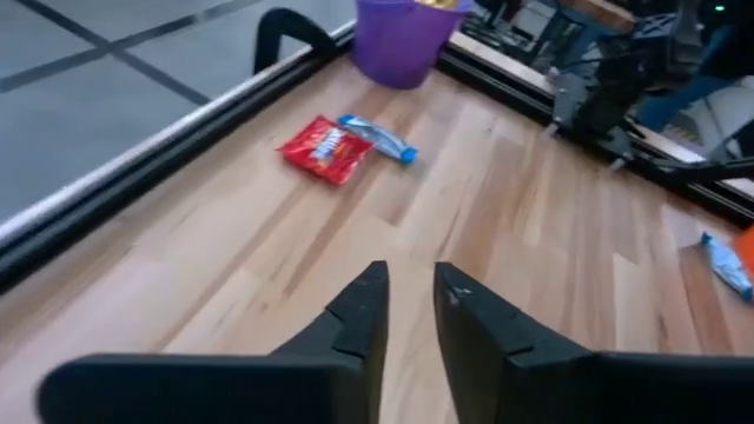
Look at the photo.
Input: how wide would u say the red packet is
No need to be exact.
Output: 66 mm
